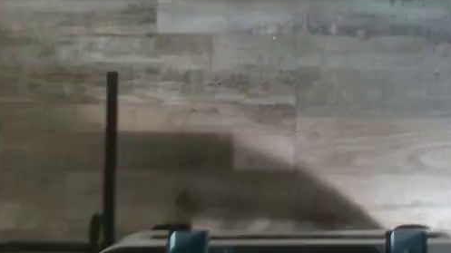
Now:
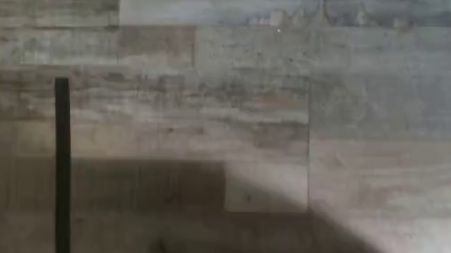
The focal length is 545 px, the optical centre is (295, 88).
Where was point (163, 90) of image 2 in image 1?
[188, 81]
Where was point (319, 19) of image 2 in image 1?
[304, 29]
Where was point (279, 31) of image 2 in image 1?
[274, 38]
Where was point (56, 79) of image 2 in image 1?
[108, 72]
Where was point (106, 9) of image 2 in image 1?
[147, 21]
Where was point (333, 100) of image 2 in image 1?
[313, 88]
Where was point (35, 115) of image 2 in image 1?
[91, 99]
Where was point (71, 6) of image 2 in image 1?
[120, 19]
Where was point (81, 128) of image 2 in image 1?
[126, 109]
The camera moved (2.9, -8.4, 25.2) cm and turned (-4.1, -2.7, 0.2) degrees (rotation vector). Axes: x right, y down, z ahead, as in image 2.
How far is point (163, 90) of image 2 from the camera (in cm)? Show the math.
Same point in image 1: (188, 81)
Lens distortion: small
Corrected for the turn = (188, 81) rotated by (4.1, 2.7, -0.2) degrees = (214, 42)
Parallax in x = 214 − 163 = 51 px
Pixels from centre = 214 − 295 = -81 px
Depth = (focal length × move right − pixels from centre × move ahead) ÷ parallax = (545 × 2.9 − (-81) × 25.2) ÷ 51 = (1580.5 − (-2041.2)) ÷ 51 = 3621.7 ÷ 51 = 71.0 cm
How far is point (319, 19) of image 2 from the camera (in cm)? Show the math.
Same point in image 1: (304, 29)
Lens distortion: small
Corrected for the turn = (304, 29) rotated by (4.1, 2.7, -0.2) degrees = (330, -11)
Parallax in y = -11 − 19 = -30 px
Pixels from centre = -11 − 88 = -99 px
Depth = (focal length × move down − pixels from centre × move ahead) ÷ parallax = (545 × (-8.4) − (-99) × 25.2) ÷ (-30) = (-4578 − (-2494.8)) ÷ (-30) = -2083.2 ÷ (-30) = 69.4 cm
